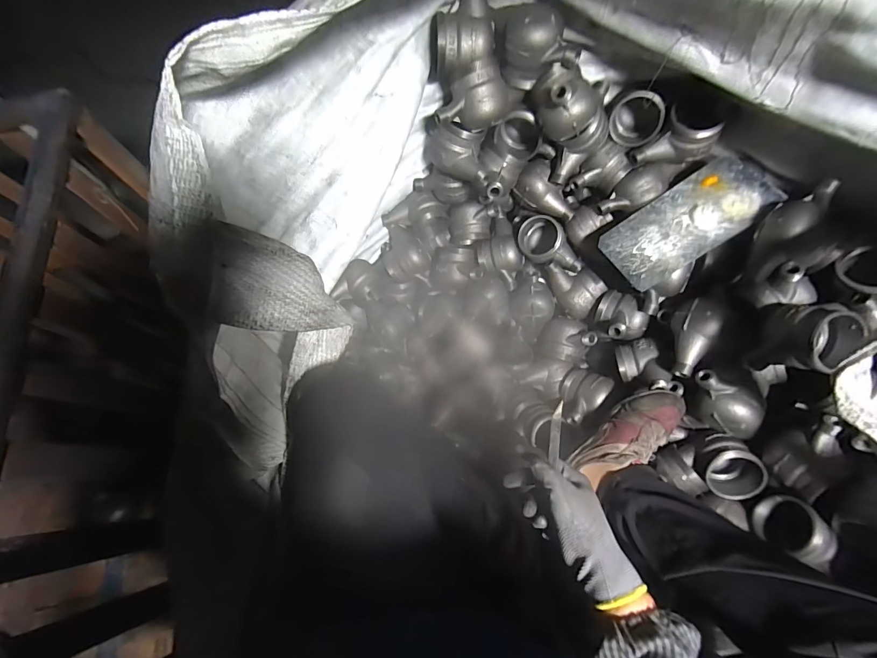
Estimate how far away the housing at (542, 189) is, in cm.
70.1
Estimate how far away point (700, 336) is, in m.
0.539
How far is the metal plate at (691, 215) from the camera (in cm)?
58.8
